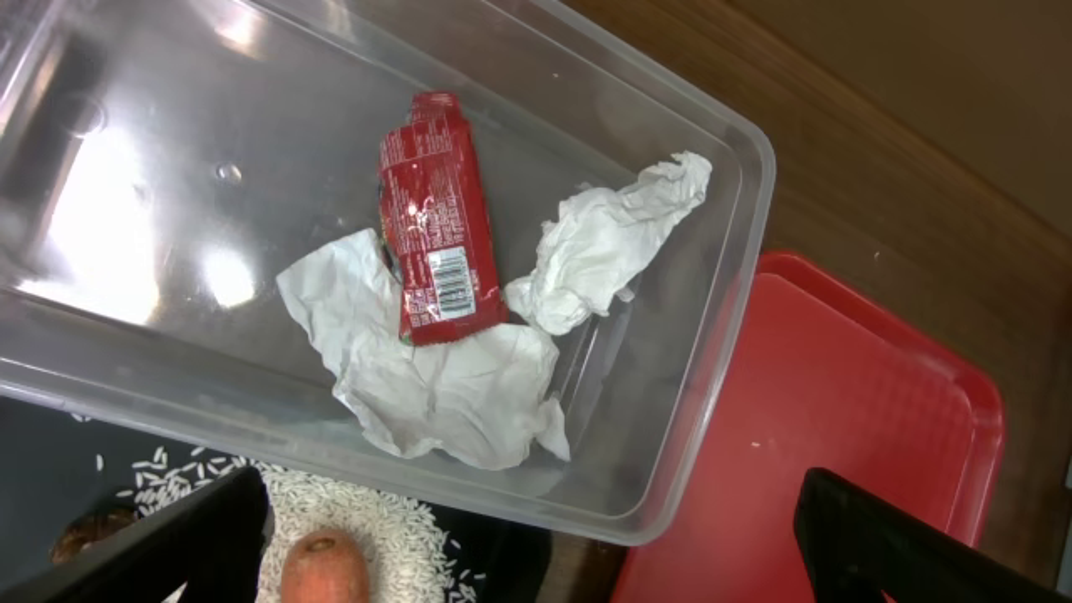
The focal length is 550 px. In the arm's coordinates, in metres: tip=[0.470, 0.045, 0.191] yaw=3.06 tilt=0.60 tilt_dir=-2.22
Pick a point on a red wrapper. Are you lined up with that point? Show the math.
Red wrapper: pixel (432, 210)
Where the gripper would land, going straight down: (411, 388)
Gap right in the picture ≈ 0.007 m
Gap up in the picture ≈ 0.082 m
Picture right, in the arm's axes = (cos(yaw), sin(yaw)) = (cos(3.06), sin(3.06)) = (-0.997, 0.082)
Picture up, in the arm's axes = (-sin(yaw), cos(yaw)) = (-0.082, -0.997)
Move = gap right · picture right + gap up · picture up = 0.007 · (-0.997, 0.082) + 0.082 · (-0.082, -0.997) = (-0.014, -0.081) m
New position = tip + move = (0.470, 0.045) + (-0.014, -0.081) = (0.456, -0.036) m
Length of the move = √((-0.014)² + (-0.081)²) = 0.082 m
Lined up (within 0.02 m)? 0.082 ≥ 0.02, so no
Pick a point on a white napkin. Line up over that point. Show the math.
White napkin: pixel (448, 396)
Where the gripper would land, going straight down: (411, 388)
Gap right in the picture ≈ 0.017 m
Gap up in the picture ≈ -0.005 m
Picture right, in the arm's axes = (cos(yaw), sin(yaw)) = (cos(3.06), sin(3.06)) = (-0.997, 0.082)
Picture up, in the arm's axes = (-sin(yaw), cos(yaw)) = (-0.082, -0.997)
Move = gap right · picture right + gap up · picture up = 0.017 · (-0.997, 0.082) + (-0.005) · (-0.082, -0.997) = (-0.017, 0.006) m
New position = tip + move = (0.470, 0.045) + (-0.017, 0.006) = (0.453, 0.051) m
Length of the move = √((-0.017)² + 0.006²) = 0.018 m
Already lined up (within 0.02 m)? 0.018 < 0.02, so yes
